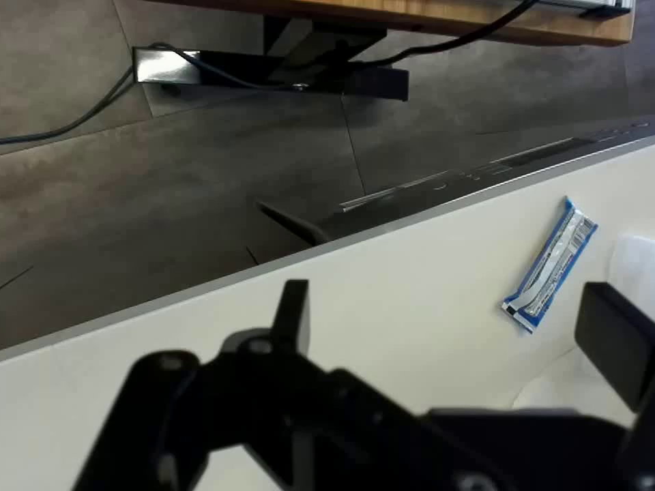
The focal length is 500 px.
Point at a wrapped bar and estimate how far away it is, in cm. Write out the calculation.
Pixel: (549, 266)
Endpoints: (516, 321), (581, 212)
Span in the image = sqrt((581 - 516)**2 + (321 - 212)**2) = 127 px
True span ~ 12.9 cm
Distance from the camera = focal length * true span / span in the image = 500 * 12.9 / 127 = 50.8 cm
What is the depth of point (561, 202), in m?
0.514
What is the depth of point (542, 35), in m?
0.578
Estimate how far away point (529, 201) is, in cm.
50.3
